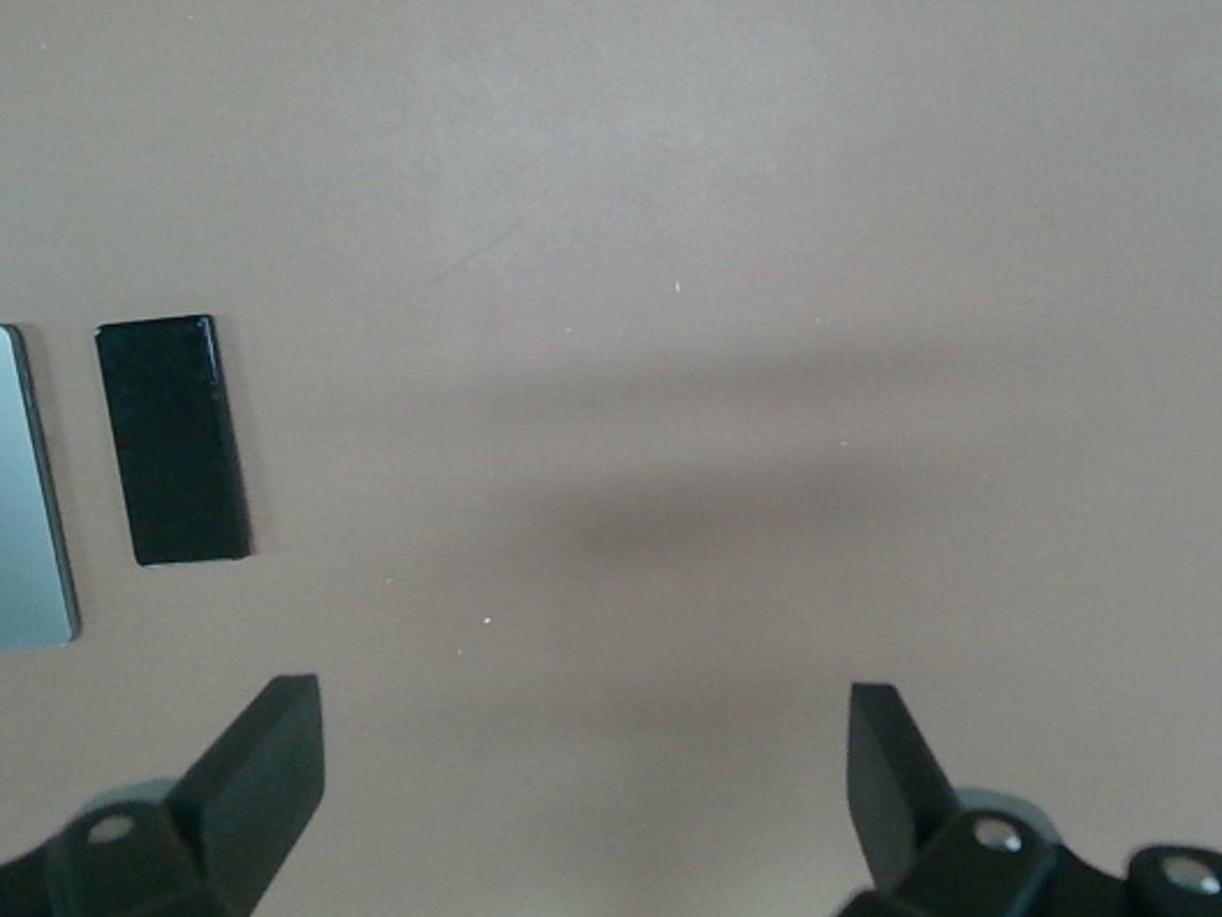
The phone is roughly 7.6 centimeters across.
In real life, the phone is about 15.5 centimeters long.
